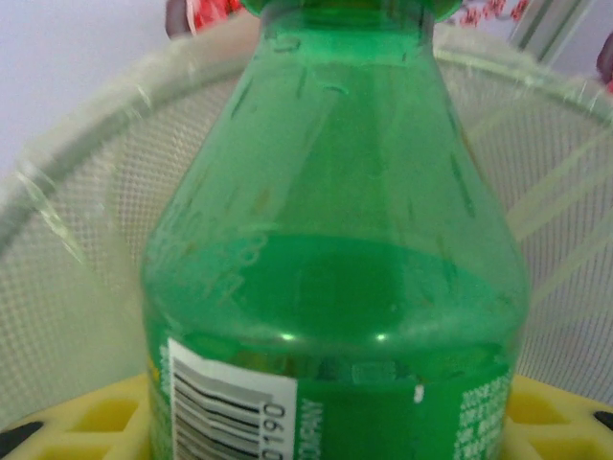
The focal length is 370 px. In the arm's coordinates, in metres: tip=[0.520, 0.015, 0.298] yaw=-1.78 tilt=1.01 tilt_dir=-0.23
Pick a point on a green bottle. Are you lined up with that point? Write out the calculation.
Green bottle: pixel (335, 287)
Spot straight below the gripper: (316, 376)
Error right in the picture ≈ 0.001 m
Error up in the picture ≈ 0.003 m
Picture right, in the arm's axes = (cos(yaw), sin(yaw)) = (cos(-1.78), sin(-1.78)) = (-0.208, -0.978)
Picture up, in the arm's axes = (-sin(yaw), cos(yaw)) = (0.978, -0.208)
Move = error right × picture right + error up × picture up = 0.001 × (-0.208, -0.978) + 0.003 × (0.978, -0.208) = (0.003, -0.002) m
Goal = tip + move = (0.520, 0.015) + (0.003, -0.002) = (0.523, 0.013) m
Distance to move = √(0.003² + (-0.002)²) = 0.004 m
Lined up (within 0.02 m)? 0.004 < 0.02, so yes
